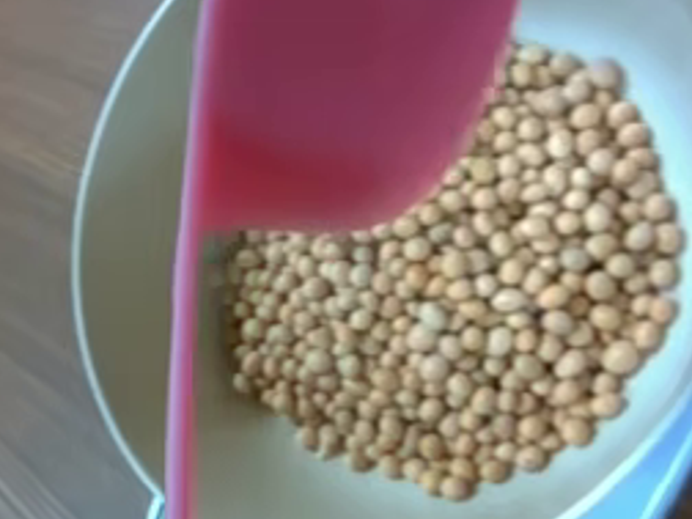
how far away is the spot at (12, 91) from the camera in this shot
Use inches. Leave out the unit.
17.2
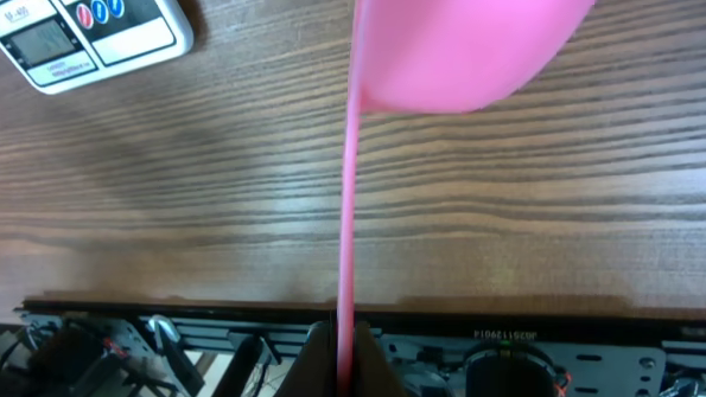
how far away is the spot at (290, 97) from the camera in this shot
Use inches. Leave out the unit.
9.9
